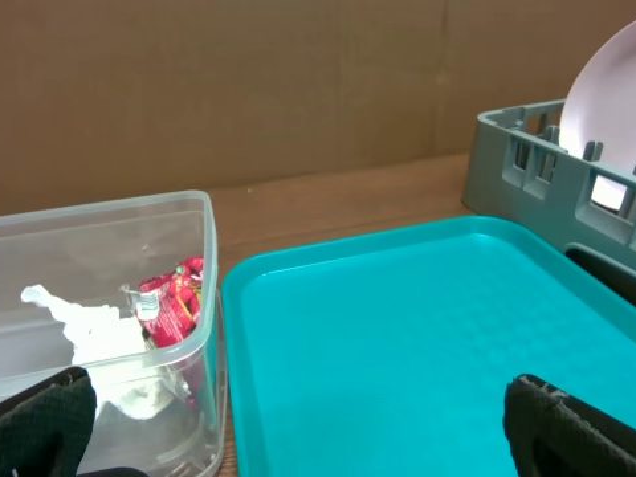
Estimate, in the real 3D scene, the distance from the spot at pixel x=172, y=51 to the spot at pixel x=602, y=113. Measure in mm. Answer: 480 millimeters
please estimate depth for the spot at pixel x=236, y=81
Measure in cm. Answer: 54 centimeters
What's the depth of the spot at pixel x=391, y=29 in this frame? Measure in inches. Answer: 22 inches
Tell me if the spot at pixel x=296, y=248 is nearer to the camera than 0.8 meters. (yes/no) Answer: Yes
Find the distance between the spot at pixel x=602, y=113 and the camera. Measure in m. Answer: 0.45 meters
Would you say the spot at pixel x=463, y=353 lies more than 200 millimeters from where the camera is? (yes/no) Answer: Yes
